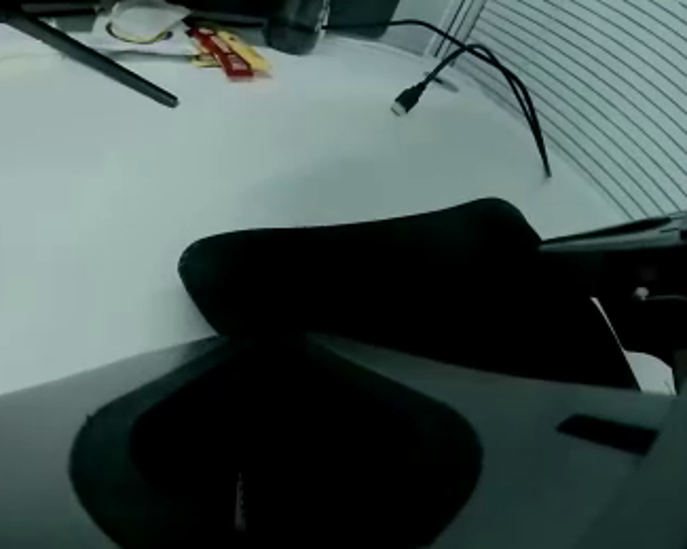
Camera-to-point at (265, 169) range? 0.183 metres
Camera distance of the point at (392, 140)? 0.269 metres
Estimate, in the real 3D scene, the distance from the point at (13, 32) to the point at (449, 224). 0.385 metres
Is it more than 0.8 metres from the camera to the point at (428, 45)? No
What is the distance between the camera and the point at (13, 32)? 0.120 metres
